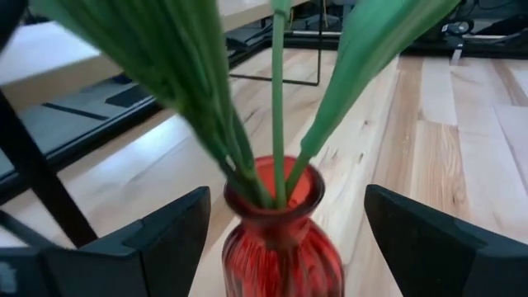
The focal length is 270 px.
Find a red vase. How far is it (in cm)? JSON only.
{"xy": [281, 260], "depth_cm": 10.5}
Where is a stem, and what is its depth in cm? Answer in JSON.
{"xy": [279, 21], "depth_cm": 10.8}
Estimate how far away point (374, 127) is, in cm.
33.3
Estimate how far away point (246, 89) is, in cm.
46.9
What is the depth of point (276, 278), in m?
0.11
